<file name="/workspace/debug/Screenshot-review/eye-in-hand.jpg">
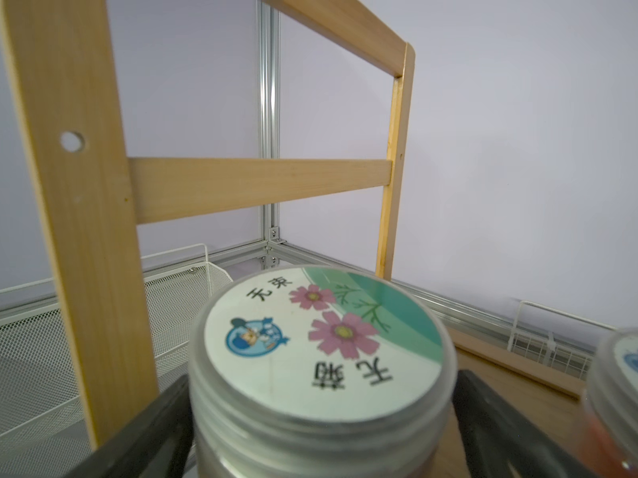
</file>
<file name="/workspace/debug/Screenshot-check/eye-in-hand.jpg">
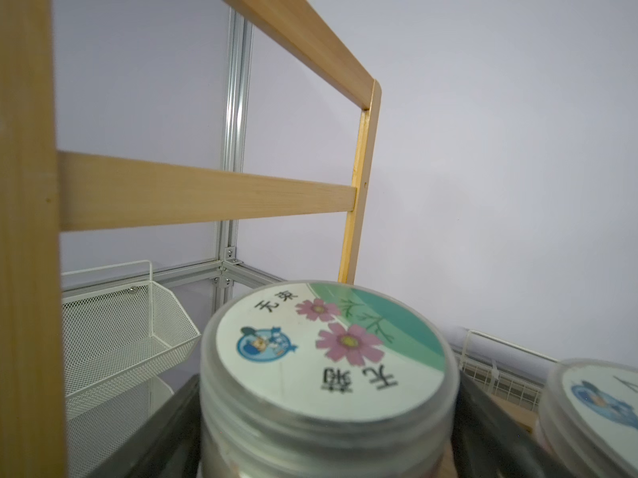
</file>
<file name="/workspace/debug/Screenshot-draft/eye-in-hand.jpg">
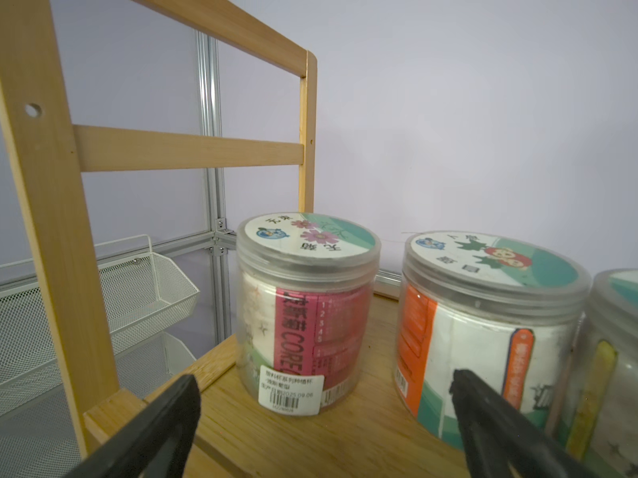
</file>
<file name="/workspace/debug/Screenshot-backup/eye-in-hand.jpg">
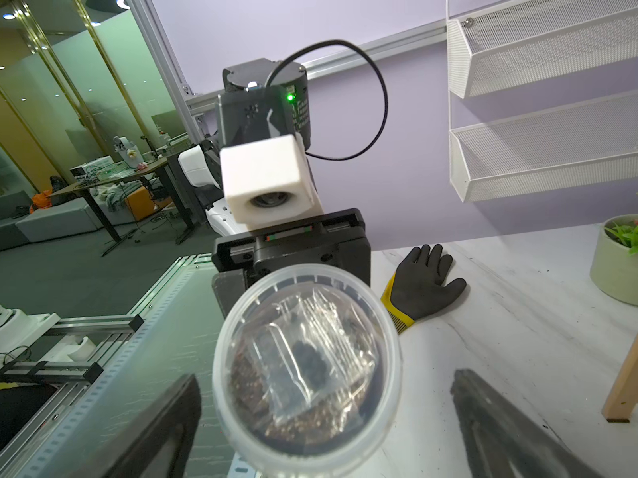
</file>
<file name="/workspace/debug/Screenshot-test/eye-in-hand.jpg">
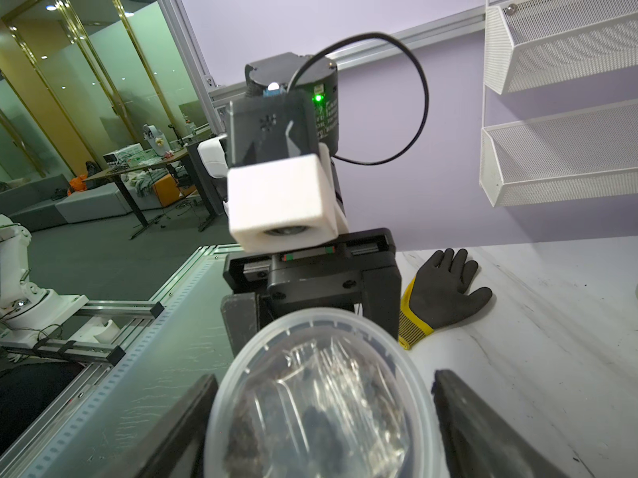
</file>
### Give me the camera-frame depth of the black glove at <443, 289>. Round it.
~19 inches

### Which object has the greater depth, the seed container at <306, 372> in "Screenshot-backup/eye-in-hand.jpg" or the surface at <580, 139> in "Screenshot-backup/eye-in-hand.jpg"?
The surface at <580, 139> in "Screenshot-backup/eye-in-hand.jpg"

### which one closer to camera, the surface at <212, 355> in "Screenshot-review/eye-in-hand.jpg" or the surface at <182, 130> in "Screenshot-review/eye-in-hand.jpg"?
The surface at <212, 355> in "Screenshot-review/eye-in-hand.jpg"

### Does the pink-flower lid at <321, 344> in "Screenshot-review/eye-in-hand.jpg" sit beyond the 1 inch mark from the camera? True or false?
True

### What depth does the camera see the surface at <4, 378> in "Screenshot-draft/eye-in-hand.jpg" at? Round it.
~15 inches

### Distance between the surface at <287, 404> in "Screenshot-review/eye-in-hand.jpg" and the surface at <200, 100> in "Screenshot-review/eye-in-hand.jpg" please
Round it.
~21 inches

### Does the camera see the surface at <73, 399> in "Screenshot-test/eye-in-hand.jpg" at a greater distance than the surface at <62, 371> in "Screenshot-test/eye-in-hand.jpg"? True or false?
False

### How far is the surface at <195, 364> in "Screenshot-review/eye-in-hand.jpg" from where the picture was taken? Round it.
~3 inches

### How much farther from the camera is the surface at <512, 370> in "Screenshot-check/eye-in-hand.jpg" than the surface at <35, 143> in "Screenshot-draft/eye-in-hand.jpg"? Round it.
9 inches

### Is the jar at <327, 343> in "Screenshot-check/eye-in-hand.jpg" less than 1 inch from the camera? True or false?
False

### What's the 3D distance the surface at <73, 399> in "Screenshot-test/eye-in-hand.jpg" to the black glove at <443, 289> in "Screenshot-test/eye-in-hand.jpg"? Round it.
~29 inches

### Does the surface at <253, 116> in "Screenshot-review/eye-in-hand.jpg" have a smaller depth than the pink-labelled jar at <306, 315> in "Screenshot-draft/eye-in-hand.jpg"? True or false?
False

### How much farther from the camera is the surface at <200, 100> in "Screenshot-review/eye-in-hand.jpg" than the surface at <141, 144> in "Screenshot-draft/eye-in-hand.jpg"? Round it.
13 inches

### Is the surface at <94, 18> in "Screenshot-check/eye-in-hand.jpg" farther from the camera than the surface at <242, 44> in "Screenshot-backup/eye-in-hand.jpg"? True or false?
False

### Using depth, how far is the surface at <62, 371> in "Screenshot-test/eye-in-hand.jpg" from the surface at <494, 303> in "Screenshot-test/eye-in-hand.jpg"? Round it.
~37 inches

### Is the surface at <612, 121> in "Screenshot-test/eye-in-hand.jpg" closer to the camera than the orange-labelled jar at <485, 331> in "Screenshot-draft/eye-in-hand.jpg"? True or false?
False

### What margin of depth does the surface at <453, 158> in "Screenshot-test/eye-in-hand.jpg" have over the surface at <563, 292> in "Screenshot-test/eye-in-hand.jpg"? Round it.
~4 inches

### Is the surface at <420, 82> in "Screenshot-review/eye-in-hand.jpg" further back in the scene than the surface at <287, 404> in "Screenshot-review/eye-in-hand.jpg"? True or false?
True

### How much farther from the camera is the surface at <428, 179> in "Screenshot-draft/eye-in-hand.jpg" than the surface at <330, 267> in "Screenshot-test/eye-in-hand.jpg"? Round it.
10 inches

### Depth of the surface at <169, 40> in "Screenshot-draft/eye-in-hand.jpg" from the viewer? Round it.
~20 inches

